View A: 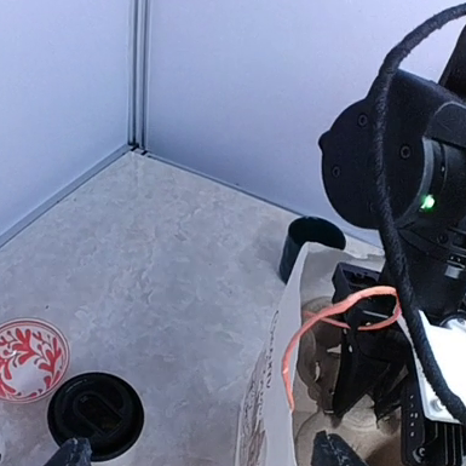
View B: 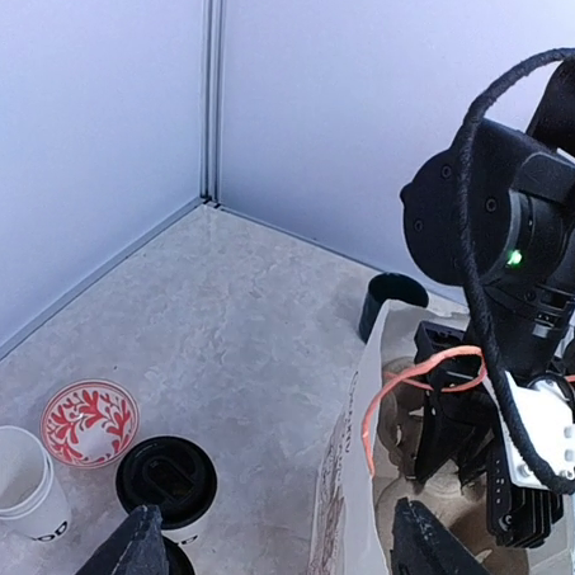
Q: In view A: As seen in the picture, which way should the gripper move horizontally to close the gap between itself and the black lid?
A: left
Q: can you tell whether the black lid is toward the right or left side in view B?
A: left
